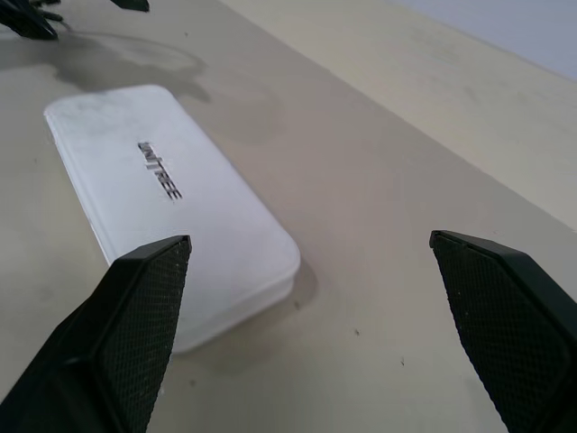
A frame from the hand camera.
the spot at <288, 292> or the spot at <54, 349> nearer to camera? the spot at <54, 349>
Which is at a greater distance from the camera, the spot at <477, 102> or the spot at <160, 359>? the spot at <477, 102>
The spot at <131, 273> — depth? approximately 70mm
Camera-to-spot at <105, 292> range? approximately 65mm
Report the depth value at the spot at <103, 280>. approximately 68mm
